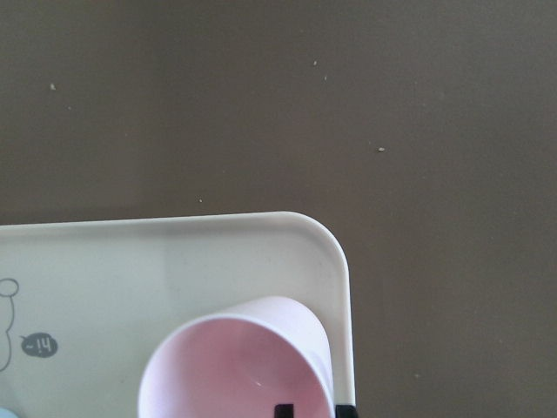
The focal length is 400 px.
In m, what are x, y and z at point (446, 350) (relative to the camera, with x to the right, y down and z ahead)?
(0.087, 0.075, 0.211)

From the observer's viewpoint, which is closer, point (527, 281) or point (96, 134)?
point (527, 281)

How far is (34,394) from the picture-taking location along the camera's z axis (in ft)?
0.865

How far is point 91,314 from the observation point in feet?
0.835

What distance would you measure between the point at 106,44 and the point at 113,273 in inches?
5.69

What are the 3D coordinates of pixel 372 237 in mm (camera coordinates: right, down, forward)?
(50, 16, 219)

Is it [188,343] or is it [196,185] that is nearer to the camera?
[188,343]

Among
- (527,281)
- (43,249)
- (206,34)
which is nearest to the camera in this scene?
(527,281)

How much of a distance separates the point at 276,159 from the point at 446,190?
9.4 centimetres

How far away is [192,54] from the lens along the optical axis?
0.242m

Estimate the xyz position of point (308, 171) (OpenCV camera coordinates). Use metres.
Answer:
(0.016, -0.020, 0.227)

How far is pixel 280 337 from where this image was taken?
0.220 meters

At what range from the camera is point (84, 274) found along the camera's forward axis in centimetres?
25.6

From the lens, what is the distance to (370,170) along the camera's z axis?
0.721 feet

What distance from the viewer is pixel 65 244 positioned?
10.18 inches

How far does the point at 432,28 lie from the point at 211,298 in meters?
0.194

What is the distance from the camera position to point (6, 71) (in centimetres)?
27.1

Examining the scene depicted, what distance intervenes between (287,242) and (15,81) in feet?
0.702

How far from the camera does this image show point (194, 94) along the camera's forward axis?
0.242m

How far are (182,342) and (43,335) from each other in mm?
121

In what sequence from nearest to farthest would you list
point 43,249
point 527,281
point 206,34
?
1. point 527,281
2. point 206,34
3. point 43,249

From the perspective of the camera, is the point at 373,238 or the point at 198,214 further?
the point at 198,214

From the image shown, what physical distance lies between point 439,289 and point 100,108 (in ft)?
0.751
